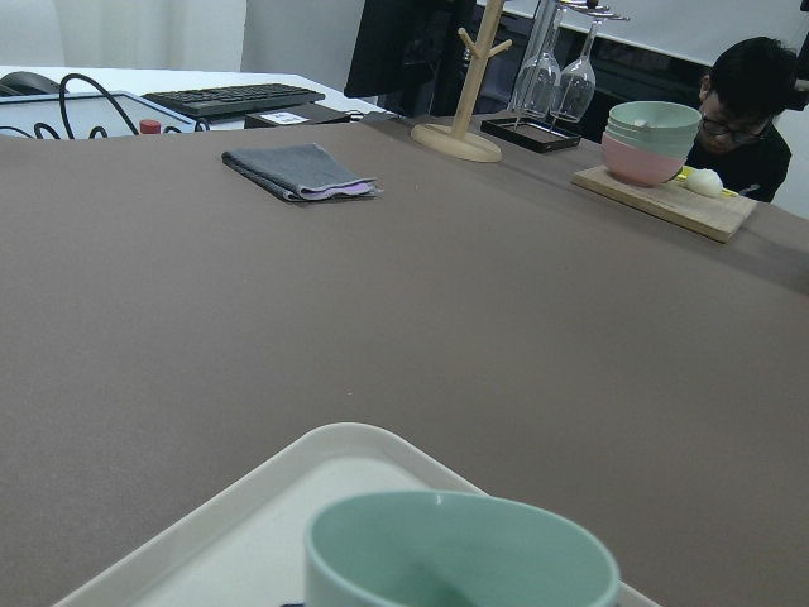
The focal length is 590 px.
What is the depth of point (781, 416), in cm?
42.7
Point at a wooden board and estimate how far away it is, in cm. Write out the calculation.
Location: (714, 218)
Opposite edges: (571, 181), (742, 221)
Size in the image = √((742 − 571)² + (221 − 181)²) = 176 px
Real size ≈ 25.9 cm
Distance from the camera = focal length × real size ÷ size in the image = 590 × 25.9 ÷ 176 = 86.8 cm
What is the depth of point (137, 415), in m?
0.280
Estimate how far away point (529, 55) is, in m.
1.179
